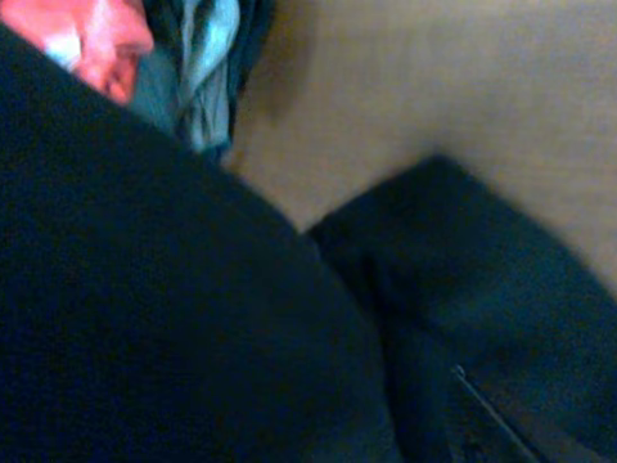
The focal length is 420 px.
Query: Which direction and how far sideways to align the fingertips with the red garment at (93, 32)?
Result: 15.5 centimetres left
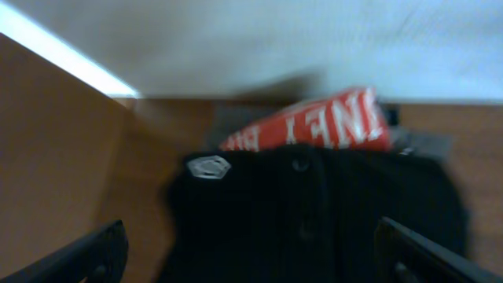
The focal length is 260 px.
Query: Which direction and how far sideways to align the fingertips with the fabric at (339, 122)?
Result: 7.3 centimetres right
